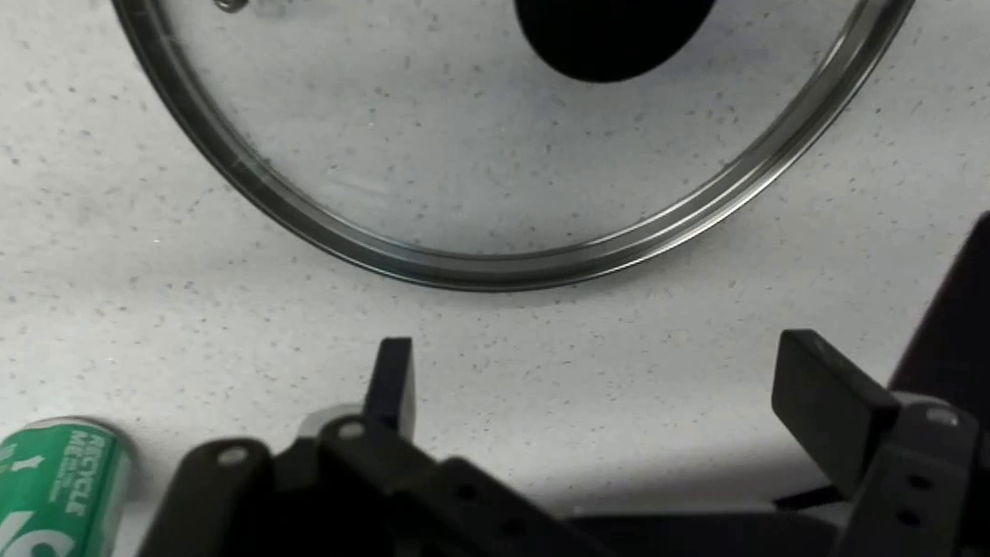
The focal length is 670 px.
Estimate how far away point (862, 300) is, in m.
0.361
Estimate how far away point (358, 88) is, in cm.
24.3
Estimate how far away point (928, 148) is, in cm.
31.0
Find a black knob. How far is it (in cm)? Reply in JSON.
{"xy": [612, 12], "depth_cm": 17.7}
